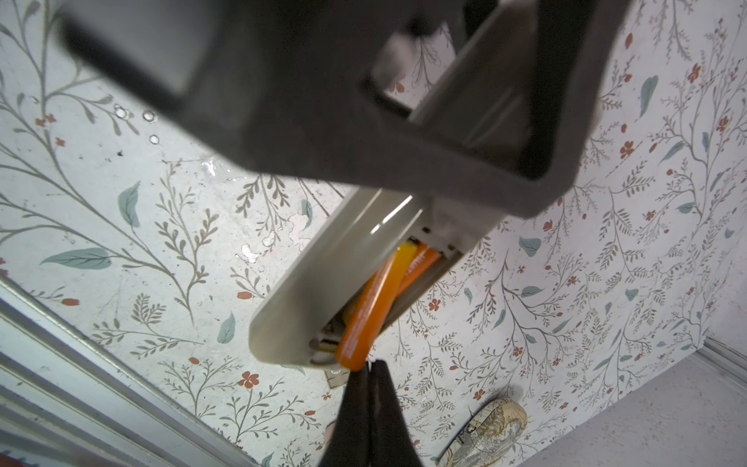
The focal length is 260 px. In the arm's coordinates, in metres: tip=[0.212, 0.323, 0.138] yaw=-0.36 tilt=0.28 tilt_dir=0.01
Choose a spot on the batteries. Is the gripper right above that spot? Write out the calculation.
Batteries: at (370, 311)
Where the gripper would land: (327, 238)
Gap right in the image ≈ 0.001 m
Gap up in the image ≈ 0.028 m (measured parallel to the ground, though from here the point appears below the landing spot)
Image right, in the arm's axes = (cos(yaw), sin(yaw)) = (cos(-0.36), sin(-0.36)) = (0.936, -0.352)
Image up, in the arm's axes = (-sin(yaw), cos(yaw)) = (0.352, 0.936)
Move = gap right * image right + gap up * image up = 0.001 * (0.936, -0.352) + 0.028 * (0.352, 0.936) = (0.011, 0.026) m
Goal = tip + move = (0.212, 0.323) + (0.011, 0.026) = (0.223, 0.349) m
Distance to move = sqrt(0.011^2 + 0.026^2) = 0.028 m
Lined up (within 0.02 m)? 0.028 >= 0.02, so no
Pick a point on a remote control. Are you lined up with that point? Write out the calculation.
Remote control: at (319, 295)
Where the gripper would land: (327, 238)
Gap right in the image ≈ -0.014 m
Gap up in the image ≈ 0.034 m (measured parallel to the ground, though from here the point appears below the landing spot)
Image right, in the arm's axes = (cos(yaw), sin(yaw)) = (cos(-0.36), sin(-0.36)) = (0.936, -0.352)
Image up, in the arm's axes = (-sin(yaw), cos(yaw)) = (0.352, 0.936)
Move = gap right * image right + gap up * image up = -0.014 * (0.936, -0.352) + 0.034 * (0.352, 0.936) = (-0.001, 0.037) m
Goal = tip + move = (0.212, 0.323) + (-0.001, 0.037) = (0.211, 0.360) m
Distance to move = sqrt((-0.001)^2 + 0.037^2) = 0.037 m
Lined up (within 0.02 m)? 0.037 >= 0.02, so no
